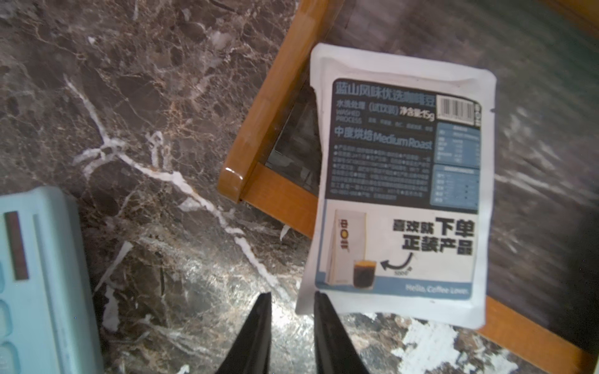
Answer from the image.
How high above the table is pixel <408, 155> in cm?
3.5

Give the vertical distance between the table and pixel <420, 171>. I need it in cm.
3.5

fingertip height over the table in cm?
3.9

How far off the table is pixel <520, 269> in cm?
0.0

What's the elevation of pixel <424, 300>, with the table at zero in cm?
3.3

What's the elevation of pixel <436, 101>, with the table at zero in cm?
3.1

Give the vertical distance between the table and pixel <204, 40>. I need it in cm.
0.0

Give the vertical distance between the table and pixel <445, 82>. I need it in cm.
2.8

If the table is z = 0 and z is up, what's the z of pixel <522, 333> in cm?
2.1

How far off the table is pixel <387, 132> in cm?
3.7

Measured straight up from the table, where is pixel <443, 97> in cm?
3.0

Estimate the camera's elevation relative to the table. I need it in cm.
13.2

